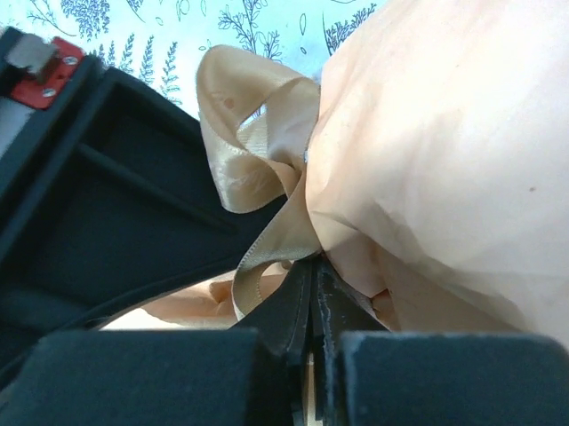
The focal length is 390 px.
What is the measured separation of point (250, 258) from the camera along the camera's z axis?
11.9 cm

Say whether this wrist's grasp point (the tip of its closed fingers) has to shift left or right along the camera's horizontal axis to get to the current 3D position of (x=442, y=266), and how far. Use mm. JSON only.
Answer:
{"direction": "right", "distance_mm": 27}

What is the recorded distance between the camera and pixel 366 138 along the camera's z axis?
4.28 inches

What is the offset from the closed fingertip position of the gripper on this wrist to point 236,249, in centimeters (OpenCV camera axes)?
(-2.6, -0.9, -3.1)

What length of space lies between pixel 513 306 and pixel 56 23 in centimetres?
32.8

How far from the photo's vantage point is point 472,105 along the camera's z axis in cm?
8.5

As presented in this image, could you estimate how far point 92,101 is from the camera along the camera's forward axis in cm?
9.9

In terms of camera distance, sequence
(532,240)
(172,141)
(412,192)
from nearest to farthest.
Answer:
(532,240)
(412,192)
(172,141)

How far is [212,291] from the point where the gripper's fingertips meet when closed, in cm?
5.4

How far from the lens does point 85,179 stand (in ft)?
0.342

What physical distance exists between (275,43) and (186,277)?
125 millimetres

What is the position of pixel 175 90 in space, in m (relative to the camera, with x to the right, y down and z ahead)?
(-0.062, -0.071, 0.226)

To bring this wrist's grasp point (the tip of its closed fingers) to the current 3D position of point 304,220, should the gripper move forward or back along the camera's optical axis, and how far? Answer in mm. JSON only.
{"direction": "back", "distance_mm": 24}

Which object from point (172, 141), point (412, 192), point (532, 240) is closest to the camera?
point (532, 240)

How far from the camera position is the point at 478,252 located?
0.083 meters

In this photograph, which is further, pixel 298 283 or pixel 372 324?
pixel 298 283

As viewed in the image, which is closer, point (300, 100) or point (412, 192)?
point (412, 192)

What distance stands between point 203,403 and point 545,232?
2.88 inches

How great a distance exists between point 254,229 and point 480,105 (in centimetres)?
7.2

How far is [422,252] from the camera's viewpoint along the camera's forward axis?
0.310 feet

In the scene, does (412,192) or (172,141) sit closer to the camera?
(412,192)

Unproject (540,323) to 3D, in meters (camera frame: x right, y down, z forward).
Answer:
(0.053, 0.023, 0.074)

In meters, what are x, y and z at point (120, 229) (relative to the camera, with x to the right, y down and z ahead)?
(-0.044, 0.004, 0.106)

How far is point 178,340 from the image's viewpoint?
0.110ft

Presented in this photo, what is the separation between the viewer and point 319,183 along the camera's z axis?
0.124 metres

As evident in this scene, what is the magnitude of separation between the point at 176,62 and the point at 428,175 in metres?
0.179
